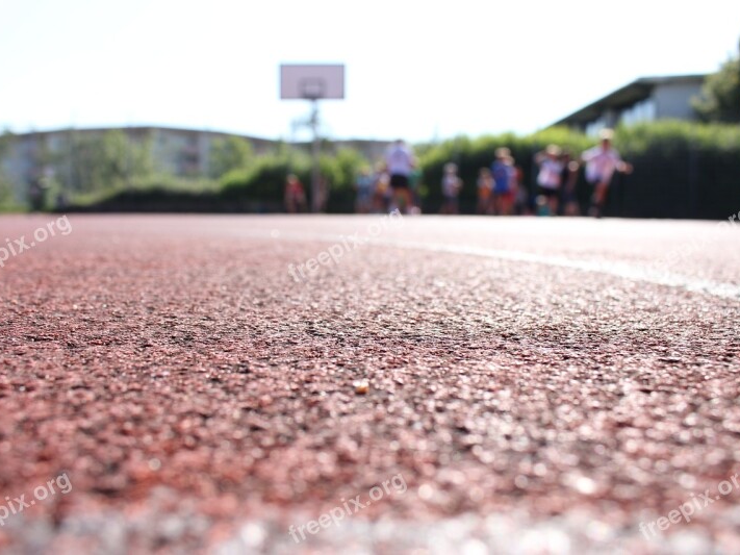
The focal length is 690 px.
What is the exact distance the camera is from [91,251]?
13.3 ft

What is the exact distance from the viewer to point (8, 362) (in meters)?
1.18

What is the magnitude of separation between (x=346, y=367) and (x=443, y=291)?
1.13m

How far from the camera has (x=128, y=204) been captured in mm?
30008

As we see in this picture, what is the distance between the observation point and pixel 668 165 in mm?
18818

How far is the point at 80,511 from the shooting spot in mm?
603

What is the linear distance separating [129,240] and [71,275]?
277cm

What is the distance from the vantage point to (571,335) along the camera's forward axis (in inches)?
57.6

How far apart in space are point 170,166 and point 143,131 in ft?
17.9

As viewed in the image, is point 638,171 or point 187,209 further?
point 187,209

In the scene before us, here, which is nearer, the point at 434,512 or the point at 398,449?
the point at 434,512

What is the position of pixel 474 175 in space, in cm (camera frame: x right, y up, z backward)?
(351, 344, -2314)

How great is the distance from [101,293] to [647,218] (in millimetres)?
18112

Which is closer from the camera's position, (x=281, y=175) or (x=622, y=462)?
(x=622, y=462)

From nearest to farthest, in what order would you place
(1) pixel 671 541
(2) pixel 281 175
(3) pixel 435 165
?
(1) pixel 671 541 → (3) pixel 435 165 → (2) pixel 281 175

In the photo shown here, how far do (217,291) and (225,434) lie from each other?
147 cm

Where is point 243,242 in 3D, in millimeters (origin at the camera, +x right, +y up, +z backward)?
(-915, 255, -4949)

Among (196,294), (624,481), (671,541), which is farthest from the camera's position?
(196,294)

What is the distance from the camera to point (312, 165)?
1112 inches

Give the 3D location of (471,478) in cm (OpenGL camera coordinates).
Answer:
(10, -20, -68)

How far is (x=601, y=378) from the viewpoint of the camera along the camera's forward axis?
1.08 m

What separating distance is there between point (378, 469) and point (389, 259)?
108 inches

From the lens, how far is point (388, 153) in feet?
45.1
